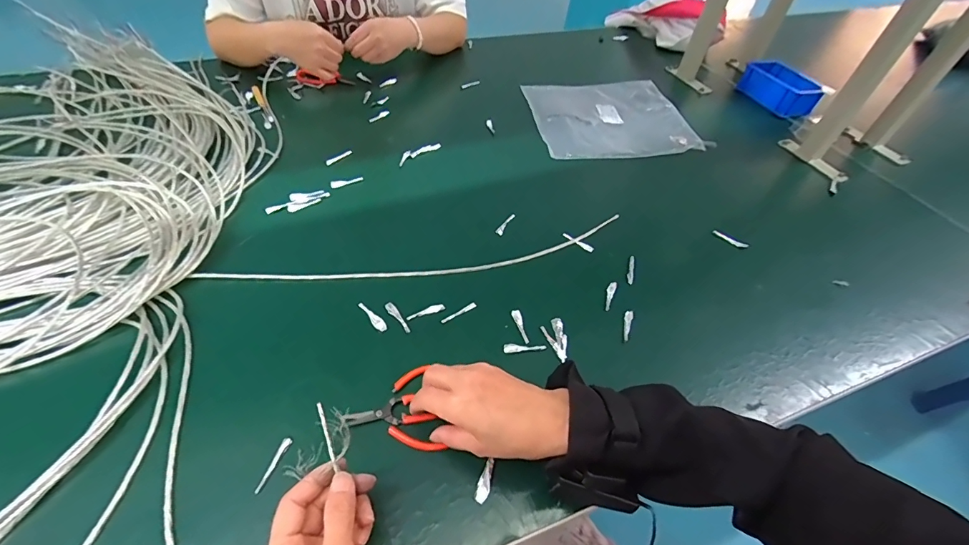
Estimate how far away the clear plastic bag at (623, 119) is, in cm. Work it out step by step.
Edge pixels: (521, 86), (704, 148)
Real span ≈ 36.3 cm
Apparent span = √((704 − 521)² + (148 − 86)²) = 193 px
Focal length ≈ 430 px
Distance from the camera = focal length × real span / apparent span = 430 × 36.3 / 193 = 80.9 cm
